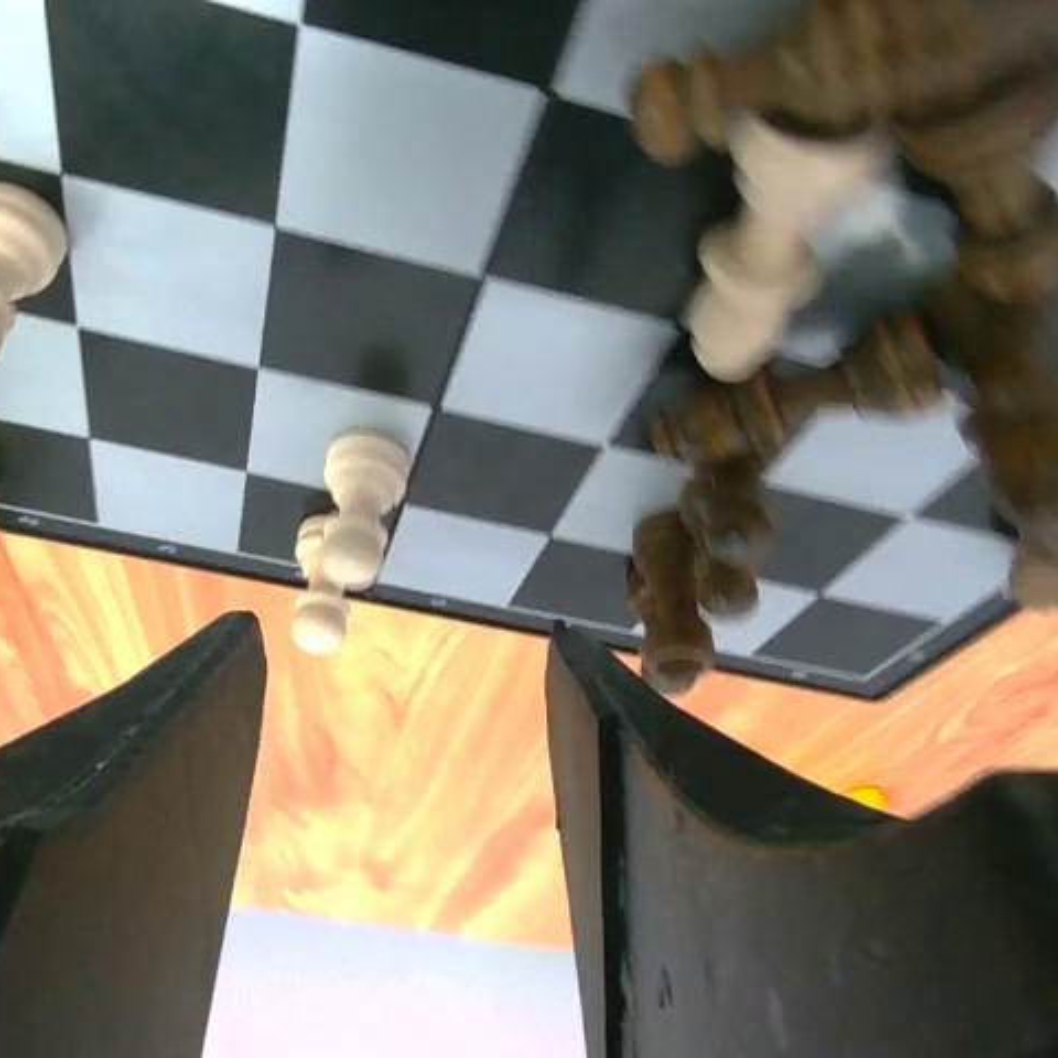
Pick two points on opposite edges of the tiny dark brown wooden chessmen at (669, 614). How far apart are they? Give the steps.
Physical size ≈ 3.5 cm
Endpoints: (652, 517), (683, 691)
Size in the image = √((683 − 652)² + (691 − 517)²) = 177 px
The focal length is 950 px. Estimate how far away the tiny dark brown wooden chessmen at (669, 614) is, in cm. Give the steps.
Distance from the camera = focal length × physical size ÷ size in the image = 950 × 3.5 ÷ 177 = 18.8 cm
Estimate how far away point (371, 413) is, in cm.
17.4
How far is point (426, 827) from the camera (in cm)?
42.5
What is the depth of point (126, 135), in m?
0.131
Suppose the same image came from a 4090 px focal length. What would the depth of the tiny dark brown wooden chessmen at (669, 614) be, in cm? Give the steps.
Distance from the camera = focal length × physical size ÷ size in the image = 4090 × 3.5 ÷ 177 = 80.9 cm
